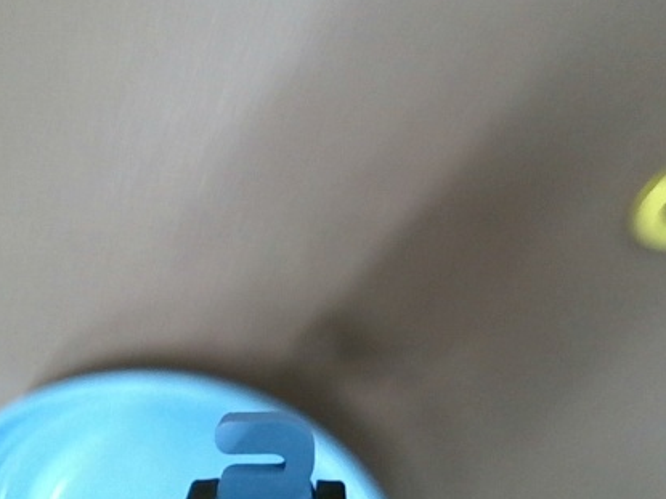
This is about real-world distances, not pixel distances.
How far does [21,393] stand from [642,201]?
25.0 centimetres

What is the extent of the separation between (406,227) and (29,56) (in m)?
0.15

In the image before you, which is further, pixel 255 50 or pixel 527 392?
pixel 527 392

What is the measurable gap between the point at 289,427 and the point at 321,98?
4.68 inches

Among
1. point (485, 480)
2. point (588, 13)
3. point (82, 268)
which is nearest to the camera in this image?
point (588, 13)

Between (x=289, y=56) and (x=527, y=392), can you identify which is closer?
(x=289, y=56)

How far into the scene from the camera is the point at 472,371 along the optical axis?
243mm

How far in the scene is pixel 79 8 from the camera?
212 mm

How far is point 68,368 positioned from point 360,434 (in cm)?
12.1

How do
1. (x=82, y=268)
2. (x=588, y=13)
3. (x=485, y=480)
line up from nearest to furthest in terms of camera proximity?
(x=588, y=13) → (x=82, y=268) → (x=485, y=480)

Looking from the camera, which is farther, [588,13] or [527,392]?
[527,392]

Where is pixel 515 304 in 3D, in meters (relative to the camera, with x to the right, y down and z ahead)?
(0.069, 0.021, 0.236)

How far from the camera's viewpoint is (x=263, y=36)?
21.4 centimetres

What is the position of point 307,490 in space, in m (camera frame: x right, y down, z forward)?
(-0.006, 0.059, 0.149)

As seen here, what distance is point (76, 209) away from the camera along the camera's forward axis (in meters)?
0.23

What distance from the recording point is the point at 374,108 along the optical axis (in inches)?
8.66

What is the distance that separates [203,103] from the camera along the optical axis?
0.720 ft

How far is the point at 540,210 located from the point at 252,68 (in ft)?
0.37

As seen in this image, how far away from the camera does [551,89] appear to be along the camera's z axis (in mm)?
219

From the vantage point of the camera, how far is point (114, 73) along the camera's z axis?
0.712 feet

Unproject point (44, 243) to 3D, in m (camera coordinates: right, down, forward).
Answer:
(-0.110, -0.002, 0.231)

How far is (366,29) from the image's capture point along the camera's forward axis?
214mm

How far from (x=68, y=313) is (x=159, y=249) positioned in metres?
0.05
